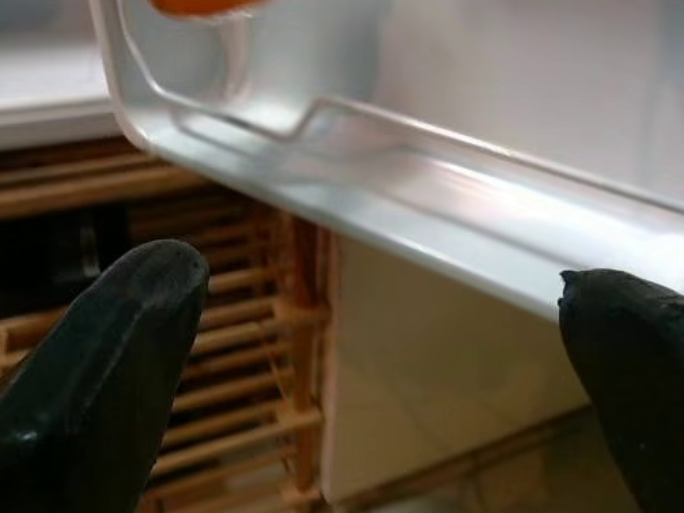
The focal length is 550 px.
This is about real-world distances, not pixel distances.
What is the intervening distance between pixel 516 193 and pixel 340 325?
34.3cm

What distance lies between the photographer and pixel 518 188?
24.3cm

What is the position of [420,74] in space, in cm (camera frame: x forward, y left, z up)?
(25.5, -3.7, 8.6)

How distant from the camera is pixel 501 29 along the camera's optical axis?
22.9 cm

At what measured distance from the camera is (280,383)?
0.686 metres

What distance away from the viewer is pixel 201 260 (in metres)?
0.100

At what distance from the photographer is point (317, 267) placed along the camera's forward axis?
0.525 m

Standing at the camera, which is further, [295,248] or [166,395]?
[295,248]

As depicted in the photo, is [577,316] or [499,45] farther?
[499,45]

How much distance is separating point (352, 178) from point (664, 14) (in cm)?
14.2

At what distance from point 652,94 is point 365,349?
43.1cm

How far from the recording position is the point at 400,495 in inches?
35.01

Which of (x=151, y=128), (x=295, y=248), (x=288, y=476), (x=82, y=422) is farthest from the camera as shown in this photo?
(x=288, y=476)

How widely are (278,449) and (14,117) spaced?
0.566 meters

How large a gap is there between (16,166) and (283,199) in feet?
0.829

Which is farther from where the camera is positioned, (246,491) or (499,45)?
(246,491)

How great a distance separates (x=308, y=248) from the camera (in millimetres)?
514

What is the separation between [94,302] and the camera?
0.073 metres

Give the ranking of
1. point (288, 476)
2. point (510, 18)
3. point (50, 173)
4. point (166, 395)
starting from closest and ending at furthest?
point (166, 395) → point (510, 18) → point (50, 173) → point (288, 476)

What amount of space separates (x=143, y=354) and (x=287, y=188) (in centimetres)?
20.3

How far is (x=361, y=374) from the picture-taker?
0.633 metres

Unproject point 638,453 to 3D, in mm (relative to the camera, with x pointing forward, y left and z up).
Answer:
(83, -44, -29)

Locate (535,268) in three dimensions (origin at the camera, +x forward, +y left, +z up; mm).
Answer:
(220, -77, -5)
